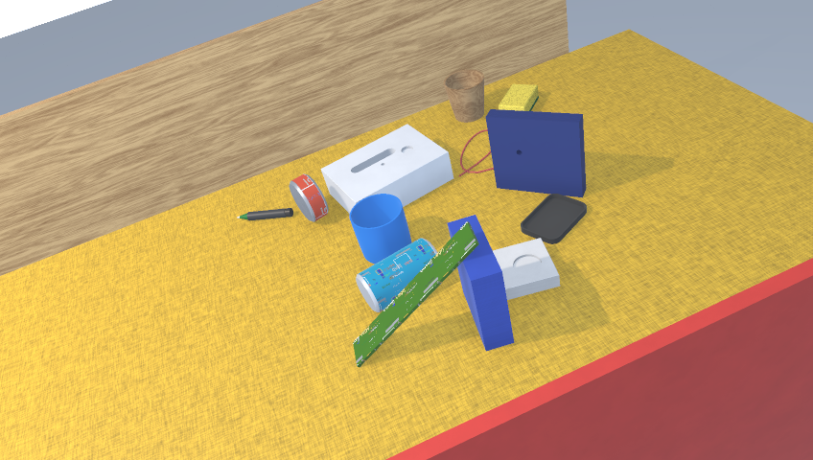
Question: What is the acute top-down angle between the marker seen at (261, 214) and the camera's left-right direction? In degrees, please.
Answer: 7

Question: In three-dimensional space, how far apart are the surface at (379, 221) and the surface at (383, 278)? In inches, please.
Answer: 7.1

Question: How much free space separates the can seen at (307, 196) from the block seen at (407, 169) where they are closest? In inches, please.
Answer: 1.2

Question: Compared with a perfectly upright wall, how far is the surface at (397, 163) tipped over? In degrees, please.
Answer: 90

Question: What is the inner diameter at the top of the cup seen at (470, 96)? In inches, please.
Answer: 3.0

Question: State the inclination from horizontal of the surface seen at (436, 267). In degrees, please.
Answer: 39

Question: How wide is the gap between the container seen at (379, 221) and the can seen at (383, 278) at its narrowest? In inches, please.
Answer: 1.2

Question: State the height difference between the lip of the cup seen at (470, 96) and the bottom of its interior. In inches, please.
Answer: 3.1

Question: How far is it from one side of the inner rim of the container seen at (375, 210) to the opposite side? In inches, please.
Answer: 3.2

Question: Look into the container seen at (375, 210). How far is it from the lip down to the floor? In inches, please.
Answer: 3.0

